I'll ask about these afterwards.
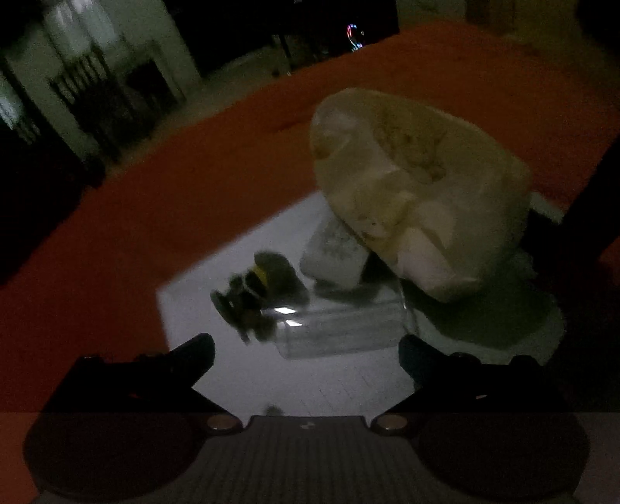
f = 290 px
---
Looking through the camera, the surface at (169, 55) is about 1.77 m away.
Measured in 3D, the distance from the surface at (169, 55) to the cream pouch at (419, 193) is 2.76 m.
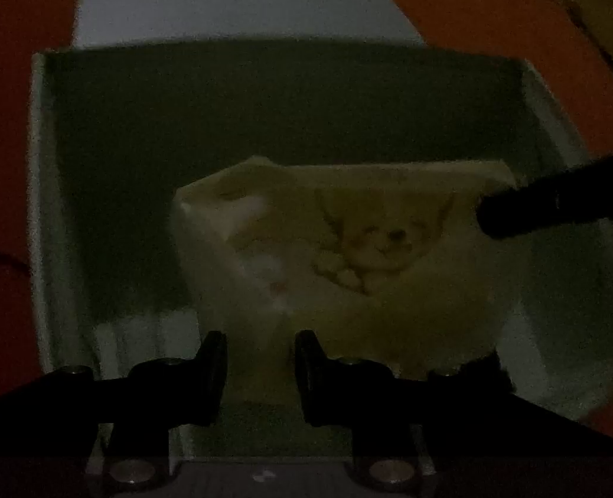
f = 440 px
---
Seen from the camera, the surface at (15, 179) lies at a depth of 0.26 m.
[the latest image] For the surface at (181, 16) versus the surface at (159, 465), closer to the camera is the surface at (159, 465).
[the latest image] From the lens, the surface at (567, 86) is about 0.58 m away.
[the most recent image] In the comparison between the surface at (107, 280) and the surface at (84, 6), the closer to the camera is the surface at (107, 280).
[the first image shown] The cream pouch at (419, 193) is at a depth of 0.15 m.
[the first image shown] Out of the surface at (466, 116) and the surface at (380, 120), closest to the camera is the surface at (380, 120).
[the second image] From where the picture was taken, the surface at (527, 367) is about 0.31 m away.
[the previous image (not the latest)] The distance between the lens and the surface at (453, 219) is 0.14 m.
